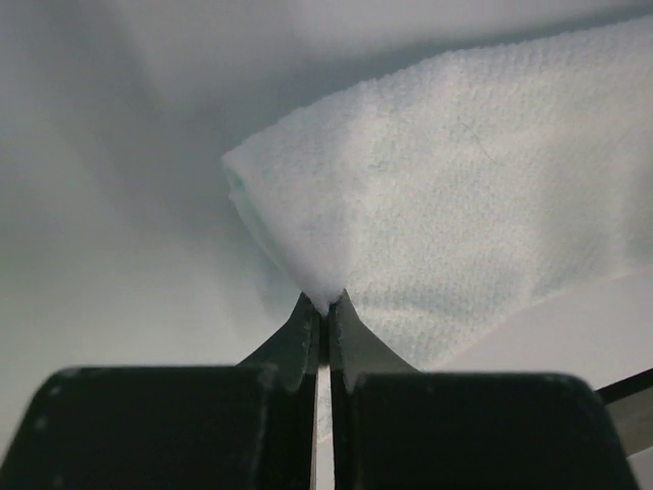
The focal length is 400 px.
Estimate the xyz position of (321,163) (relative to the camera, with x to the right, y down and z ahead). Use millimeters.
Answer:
(-3, -31, 147)

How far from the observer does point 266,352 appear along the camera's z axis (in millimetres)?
86

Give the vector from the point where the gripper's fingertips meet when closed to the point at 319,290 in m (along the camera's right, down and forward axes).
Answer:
(-0.002, -0.003, -0.012)

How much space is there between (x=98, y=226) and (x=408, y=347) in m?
0.145

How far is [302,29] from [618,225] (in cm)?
18.4

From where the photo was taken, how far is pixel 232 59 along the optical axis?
0.127 meters

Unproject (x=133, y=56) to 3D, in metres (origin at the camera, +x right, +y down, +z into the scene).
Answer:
(-0.060, -0.058, 0.120)

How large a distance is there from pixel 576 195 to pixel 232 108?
161 millimetres

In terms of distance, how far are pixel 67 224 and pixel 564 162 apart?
20.5cm

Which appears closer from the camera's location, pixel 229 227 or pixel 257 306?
pixel 229 227

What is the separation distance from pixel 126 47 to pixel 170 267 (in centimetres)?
8.4

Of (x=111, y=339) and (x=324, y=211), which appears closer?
(x=324, y=211)

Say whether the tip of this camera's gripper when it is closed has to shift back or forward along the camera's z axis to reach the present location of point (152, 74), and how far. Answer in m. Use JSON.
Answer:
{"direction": "back", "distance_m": 0.025}

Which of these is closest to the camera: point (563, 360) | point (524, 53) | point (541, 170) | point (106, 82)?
point (106, 82)

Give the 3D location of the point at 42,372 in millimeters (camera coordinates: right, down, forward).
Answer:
(-133, 57, 183)

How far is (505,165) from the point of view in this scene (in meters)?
0.169

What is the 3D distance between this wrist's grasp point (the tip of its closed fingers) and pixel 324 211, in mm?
32

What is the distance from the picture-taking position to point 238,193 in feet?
0.503

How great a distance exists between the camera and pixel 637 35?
15.4cm

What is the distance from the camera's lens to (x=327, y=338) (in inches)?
3.95

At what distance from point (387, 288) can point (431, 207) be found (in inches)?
1.59

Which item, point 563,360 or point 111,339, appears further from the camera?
point 563,360

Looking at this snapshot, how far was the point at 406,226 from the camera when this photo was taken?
0.169 meters

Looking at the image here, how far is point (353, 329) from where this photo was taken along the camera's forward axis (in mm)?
101

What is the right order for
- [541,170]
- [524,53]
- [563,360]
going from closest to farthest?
[524,53]
[541,170]
[563,360]

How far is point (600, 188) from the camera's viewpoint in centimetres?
18.9

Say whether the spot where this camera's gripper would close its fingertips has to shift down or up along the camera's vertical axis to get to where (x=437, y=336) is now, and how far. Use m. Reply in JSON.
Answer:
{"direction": "down", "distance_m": 0.026}
